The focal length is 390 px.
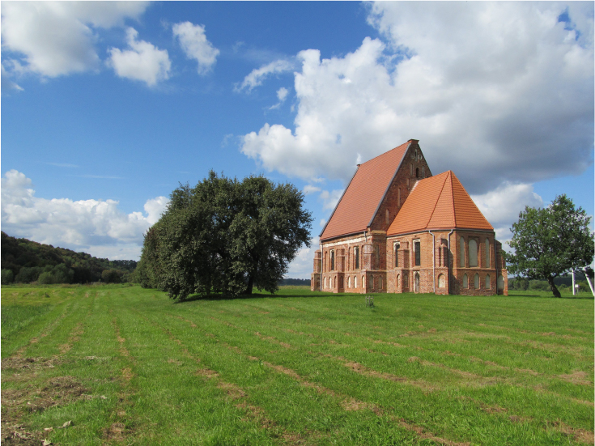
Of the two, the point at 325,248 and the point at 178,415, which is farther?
the point at 325,248

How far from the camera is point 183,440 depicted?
5324 millimetres

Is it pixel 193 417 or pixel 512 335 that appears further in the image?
pixel 512 335

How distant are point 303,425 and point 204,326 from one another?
38.6 feet

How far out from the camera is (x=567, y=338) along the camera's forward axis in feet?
42.6

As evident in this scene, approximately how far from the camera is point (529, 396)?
22.7ft

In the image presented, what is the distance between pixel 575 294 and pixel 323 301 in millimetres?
32183

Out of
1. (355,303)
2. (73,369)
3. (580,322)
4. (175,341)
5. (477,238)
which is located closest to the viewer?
(73,369)

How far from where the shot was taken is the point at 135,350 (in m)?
11.6

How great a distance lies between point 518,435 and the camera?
5316mm

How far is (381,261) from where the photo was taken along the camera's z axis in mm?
42625

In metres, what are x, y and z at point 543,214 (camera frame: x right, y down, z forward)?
(22.39, -0.74, 35.50)

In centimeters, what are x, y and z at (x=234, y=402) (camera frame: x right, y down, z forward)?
(-110, 313, 680)

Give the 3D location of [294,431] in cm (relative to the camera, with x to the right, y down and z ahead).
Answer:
(-5, 301, 565)

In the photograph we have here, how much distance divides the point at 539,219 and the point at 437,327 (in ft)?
85.7

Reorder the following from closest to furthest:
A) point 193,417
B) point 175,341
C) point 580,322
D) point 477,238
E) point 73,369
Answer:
1. point 193,417
2. point 73,369
3. point 175,341
4. point 580,322
5. point 477,238

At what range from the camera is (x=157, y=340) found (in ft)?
44.1

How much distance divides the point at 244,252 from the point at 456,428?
27657 mm

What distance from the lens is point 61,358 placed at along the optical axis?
1093 cm

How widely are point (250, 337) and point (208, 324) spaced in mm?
4636

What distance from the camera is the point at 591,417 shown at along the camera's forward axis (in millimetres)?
6016

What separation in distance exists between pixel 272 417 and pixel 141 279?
7481 centimetres

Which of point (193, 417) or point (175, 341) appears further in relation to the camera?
point (175, 341)
